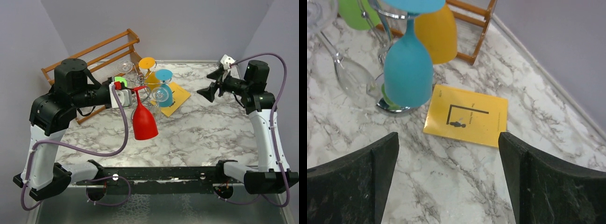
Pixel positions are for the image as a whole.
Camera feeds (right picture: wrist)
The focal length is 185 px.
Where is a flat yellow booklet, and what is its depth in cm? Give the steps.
Location: (466, 116)
Endpoints: (429, 108), (506, 124)
Apparent span = sqrt((506 - 429)^2 + (124 - 108)^2) = 79 px
Physical span: about 21.6 cm
Distance from the camera = focal length * physical span / apparent span = 185 * 21.6 / 79 = 50.6 cm
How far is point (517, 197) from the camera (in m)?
0.109
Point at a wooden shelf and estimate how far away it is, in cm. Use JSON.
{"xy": [484, 28], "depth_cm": 57.4}
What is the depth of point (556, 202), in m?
0.066
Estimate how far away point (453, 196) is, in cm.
43.0
